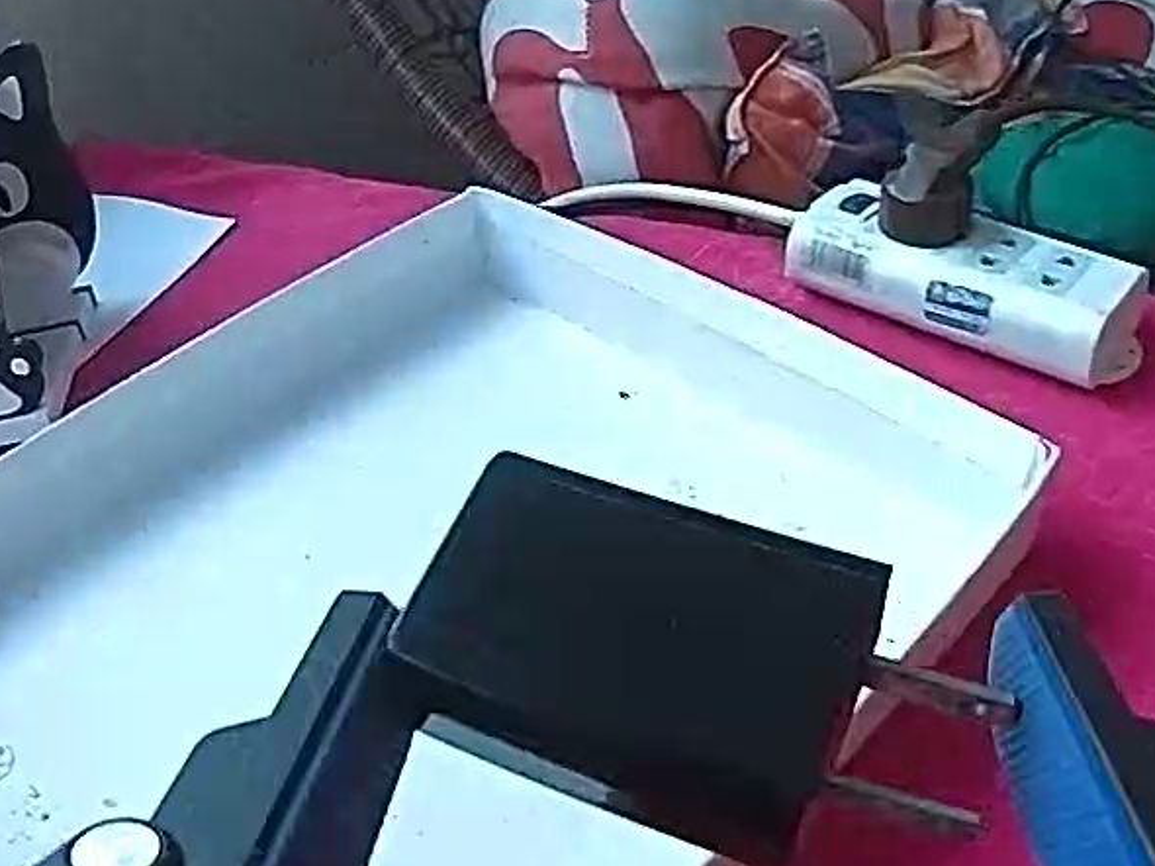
Going by the image alone, is the black plug adapter near (652,657) on the right or the left of the white tray near (163,551)?
Options: right | left
right

If the robot picked up the white tray near (163,551) and carried it to the black plug adapter near (652,657), would that object end up farther from the camera or closer to it than where it started?
Options: closer | farther
closer

Is the width of the black plug adapter near (652,657) smaller than 7 cm?
Options: Yes | No
Yes

If the robot picked up the white tray near (163,551), which horizontal direction would it need to carry it to reach the power strip near (1044,304)?
Options: left | right
right

To get the power strip near (1044,304) onto the white tray near (163,551), is the required image direction down or up?
Options: up | down
down

Vertical direction only, in the image: which way is the power strip near (1044,304) from the black plug adapter near (652,657), up or down?
Options: up | down
up

to bring the power strip near (1044,304) to the black plug adapter near (652,657), closer to camera or farther from camera?
Options: farther | closer
closer

